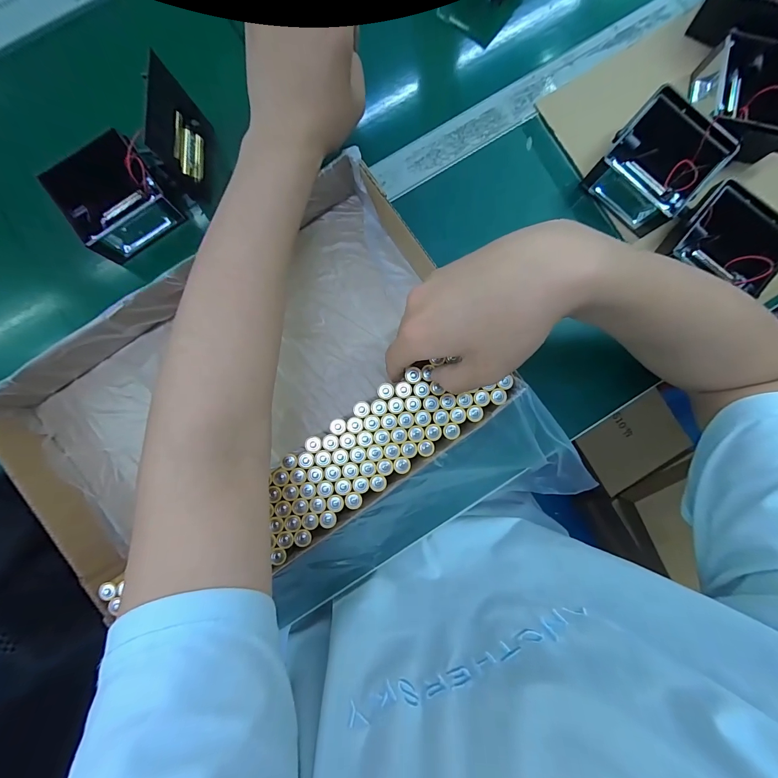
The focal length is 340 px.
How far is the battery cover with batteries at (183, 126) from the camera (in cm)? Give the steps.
Endpoints: (150, 49), (206, 202)
True span ≈ 15.0 cm
Apparent span = √((206 − 150)² + (202 − 49)²) = 163 px
Depth = focal length × true span / apparent span = 340 × 15.0 / 163 = 31.3 cm
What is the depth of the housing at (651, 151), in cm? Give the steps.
Endpoints: (703, 115), (611, 213)
True span ≈ 12.8 cm
Apparent span = √((703 − 611)² + (213 − 115)²) = 134 px
Depth = focal length × true span / apparent span = 340 × 12.8 / 134 = 32.5 cm
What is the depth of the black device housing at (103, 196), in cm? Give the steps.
Endpoints: (77, 151), (146, 247)
True span ≈ 11.3 cm
Apparent span = √((146 − 77)² + (247 − 151)²) = 118 px
Depth = focal length × true span / apparent span = 340 × 11.3 / 118 = 32.6 cm
